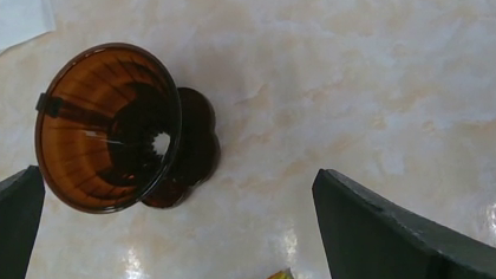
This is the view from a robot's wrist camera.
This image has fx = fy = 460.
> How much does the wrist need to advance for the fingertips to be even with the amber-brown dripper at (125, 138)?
135 mm
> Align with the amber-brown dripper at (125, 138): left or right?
left
